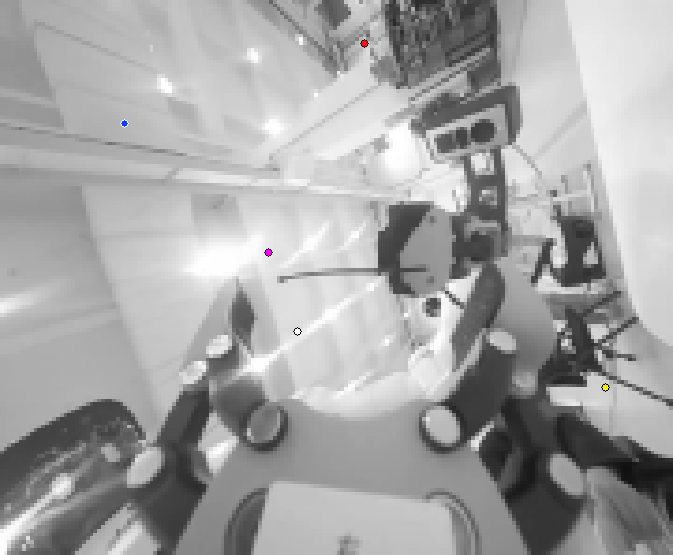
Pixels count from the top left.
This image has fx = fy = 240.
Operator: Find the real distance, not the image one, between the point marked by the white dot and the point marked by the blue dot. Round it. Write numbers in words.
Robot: four hundred fifty-seven centimetres
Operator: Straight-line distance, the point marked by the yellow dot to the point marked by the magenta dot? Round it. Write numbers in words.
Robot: five hundred eighty-two centimetres
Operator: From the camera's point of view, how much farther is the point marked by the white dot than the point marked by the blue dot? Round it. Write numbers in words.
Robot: one hundred ninety-two centimetres
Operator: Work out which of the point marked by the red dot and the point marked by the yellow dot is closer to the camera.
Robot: the point marked by the yellow dot
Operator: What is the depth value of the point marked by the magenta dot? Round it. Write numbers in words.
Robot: five hundred forty centimetres
